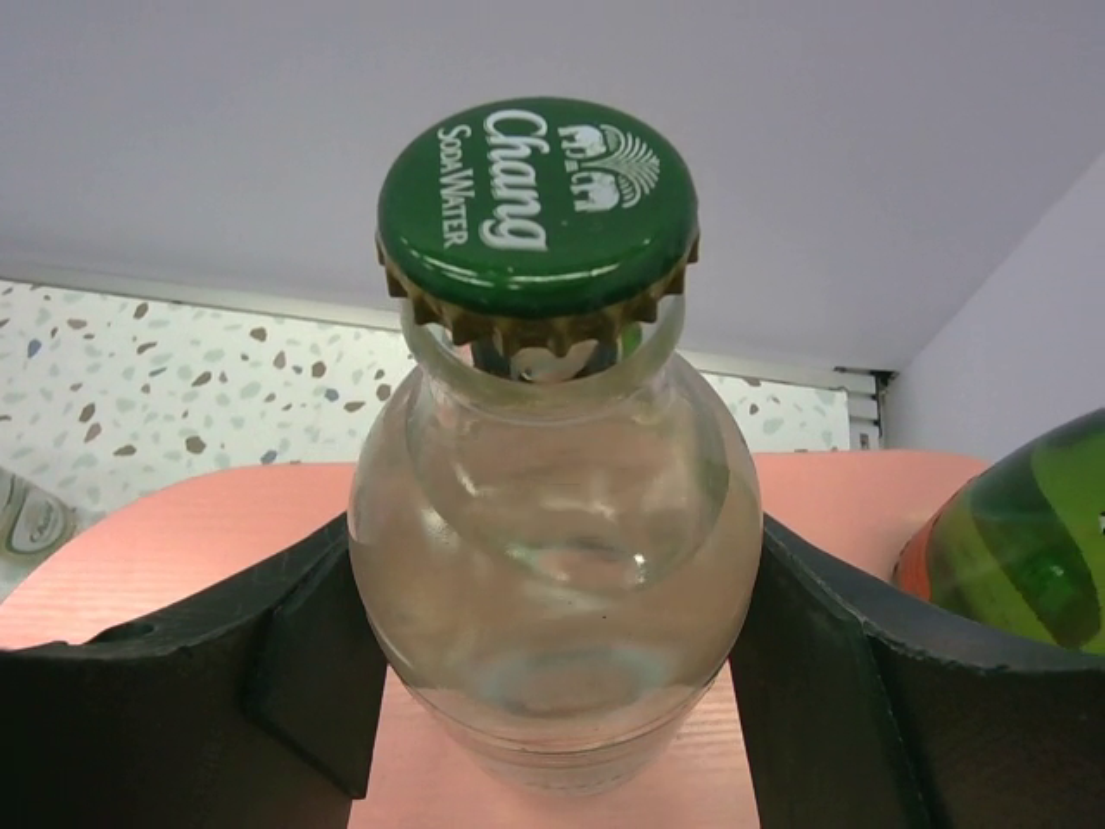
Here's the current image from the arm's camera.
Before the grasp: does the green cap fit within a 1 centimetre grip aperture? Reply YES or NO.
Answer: NO
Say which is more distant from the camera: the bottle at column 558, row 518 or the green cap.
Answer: bottle
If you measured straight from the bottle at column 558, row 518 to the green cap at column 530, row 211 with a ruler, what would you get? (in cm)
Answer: 3.6
